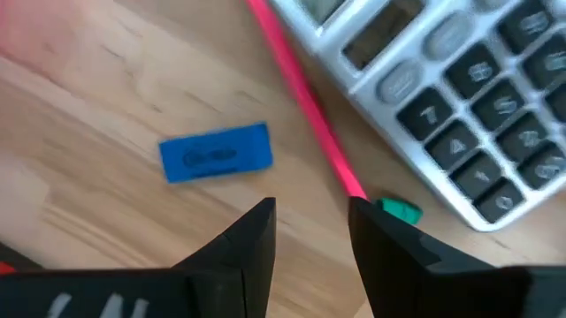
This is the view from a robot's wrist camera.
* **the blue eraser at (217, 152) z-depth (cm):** 13.6
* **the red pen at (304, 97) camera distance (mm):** 127
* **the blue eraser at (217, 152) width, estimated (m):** 0.021
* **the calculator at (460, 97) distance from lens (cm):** 10.9
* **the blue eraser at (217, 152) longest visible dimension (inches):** 2.1
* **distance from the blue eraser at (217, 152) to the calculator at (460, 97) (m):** 0.106
